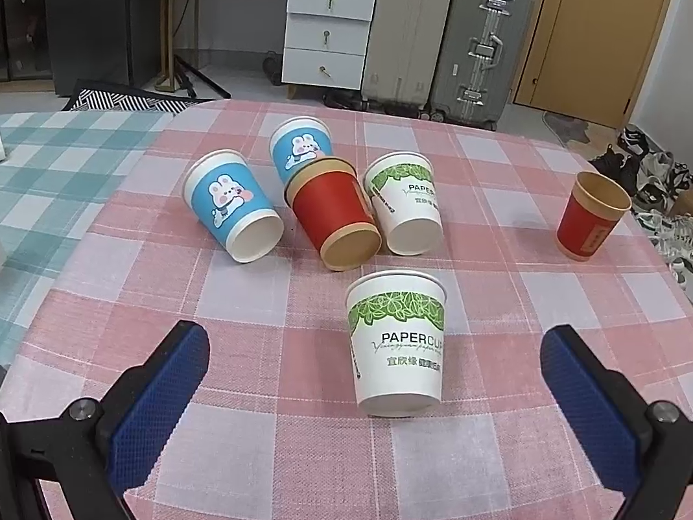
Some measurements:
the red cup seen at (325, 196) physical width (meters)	0.060
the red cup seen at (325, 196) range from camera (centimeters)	34.6
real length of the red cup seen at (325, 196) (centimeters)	10.1
